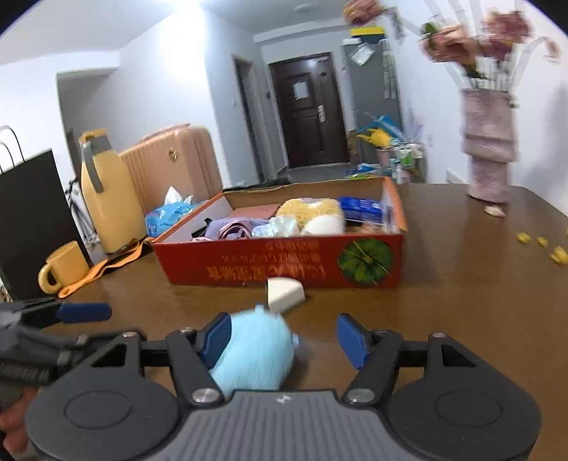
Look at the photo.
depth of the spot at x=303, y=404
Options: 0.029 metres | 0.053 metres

0.053 metres

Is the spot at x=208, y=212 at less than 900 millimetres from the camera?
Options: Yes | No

Yes

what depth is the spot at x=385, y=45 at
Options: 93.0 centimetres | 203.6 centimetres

203.6 centimetres

